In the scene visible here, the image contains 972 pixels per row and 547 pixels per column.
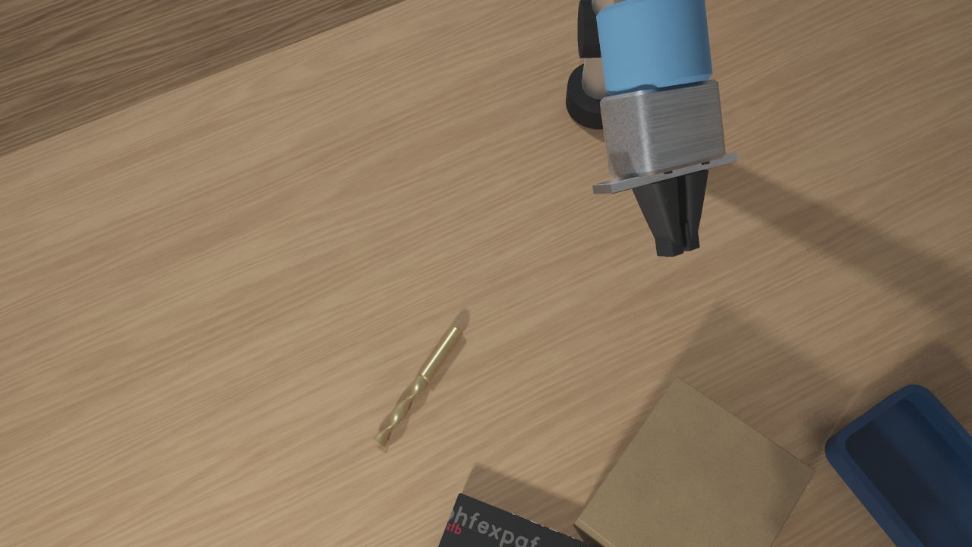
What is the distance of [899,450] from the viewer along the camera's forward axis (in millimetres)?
648

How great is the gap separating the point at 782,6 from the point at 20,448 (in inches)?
35.19

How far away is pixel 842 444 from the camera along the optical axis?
0.63m

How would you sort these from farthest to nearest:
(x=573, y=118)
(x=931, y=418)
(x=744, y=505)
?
(x=573, y=118)
(x=931, y=418)
(x=744, y=505)

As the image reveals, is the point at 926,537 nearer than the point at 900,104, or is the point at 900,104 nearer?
the point at 926,537

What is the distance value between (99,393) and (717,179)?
62.4cm

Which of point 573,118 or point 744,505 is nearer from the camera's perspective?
point 744,505

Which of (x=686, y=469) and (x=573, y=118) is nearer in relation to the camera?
(x=686, y=469)

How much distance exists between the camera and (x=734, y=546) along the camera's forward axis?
57.9 centimetres

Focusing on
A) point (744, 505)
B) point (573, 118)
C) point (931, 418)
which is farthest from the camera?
point (573, 118)

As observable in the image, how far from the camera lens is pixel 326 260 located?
740 mm

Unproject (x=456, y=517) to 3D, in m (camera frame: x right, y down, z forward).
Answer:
(-0.024, 0.199, 0.621)

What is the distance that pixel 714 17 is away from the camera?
0.85 metres

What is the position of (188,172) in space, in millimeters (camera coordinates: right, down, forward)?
(-308, -104, 786)

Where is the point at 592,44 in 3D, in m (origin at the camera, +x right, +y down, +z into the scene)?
(0.096, -0.207, 0.686)

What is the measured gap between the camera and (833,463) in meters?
0.64

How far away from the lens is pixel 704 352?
69.2 centimetres

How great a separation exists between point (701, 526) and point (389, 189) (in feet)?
1.40

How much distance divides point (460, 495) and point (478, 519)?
0.078ft

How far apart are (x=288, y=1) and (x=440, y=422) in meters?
1.40

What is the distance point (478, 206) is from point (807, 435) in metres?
0.37

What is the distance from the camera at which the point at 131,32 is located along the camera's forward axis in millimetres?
1737

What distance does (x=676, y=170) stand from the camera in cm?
45.4
